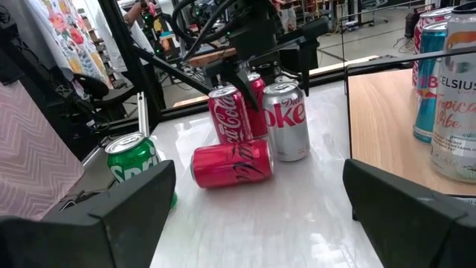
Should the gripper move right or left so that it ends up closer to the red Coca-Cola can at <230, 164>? left
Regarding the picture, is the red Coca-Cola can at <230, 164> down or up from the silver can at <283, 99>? down
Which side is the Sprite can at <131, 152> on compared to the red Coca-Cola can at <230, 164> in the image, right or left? left
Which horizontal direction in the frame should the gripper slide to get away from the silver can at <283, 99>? left
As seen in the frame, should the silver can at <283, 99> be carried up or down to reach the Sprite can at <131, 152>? down
